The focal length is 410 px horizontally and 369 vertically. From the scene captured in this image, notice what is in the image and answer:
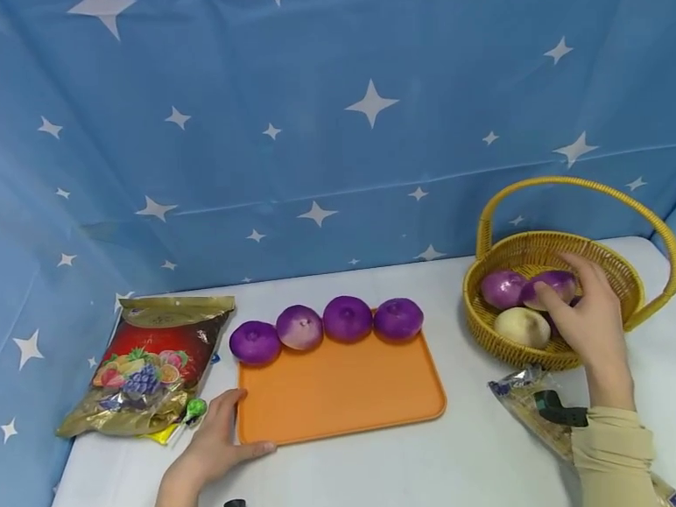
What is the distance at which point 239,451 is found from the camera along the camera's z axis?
52.0 centimetres

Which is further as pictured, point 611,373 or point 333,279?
point 333,279

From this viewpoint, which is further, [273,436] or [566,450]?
[273,436]

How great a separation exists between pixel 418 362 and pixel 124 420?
1.456 ft

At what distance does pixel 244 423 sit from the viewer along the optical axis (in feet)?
1.941

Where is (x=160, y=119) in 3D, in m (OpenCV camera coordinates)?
(-0.213, -0.178, 0.506)

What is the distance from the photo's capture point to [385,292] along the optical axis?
2.317 ft

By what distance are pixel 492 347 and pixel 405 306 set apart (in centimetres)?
14.5

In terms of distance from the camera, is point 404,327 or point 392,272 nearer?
point 404,327

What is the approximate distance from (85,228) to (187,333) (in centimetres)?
24.3

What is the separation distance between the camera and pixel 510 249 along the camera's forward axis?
2.304 ft

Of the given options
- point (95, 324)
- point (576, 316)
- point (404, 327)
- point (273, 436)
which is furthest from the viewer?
point (95, 324)

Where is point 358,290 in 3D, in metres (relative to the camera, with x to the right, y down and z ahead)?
(0.035, 0.072, 0.715)

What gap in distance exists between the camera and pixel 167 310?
2.350 ft

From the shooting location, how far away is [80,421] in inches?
22.97

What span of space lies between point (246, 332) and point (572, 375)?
1.582 ft

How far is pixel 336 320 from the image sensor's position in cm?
65.4

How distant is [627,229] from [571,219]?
5.75 inches

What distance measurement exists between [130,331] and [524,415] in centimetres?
61.5

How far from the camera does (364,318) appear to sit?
2.155 ft

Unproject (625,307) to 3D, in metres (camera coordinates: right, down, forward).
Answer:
(0.431, 0.090, 0.615)

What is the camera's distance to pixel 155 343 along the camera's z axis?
64.6 cm

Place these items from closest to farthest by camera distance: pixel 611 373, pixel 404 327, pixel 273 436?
pixel 611 373 < pixel 273 436 < pixel 404 327
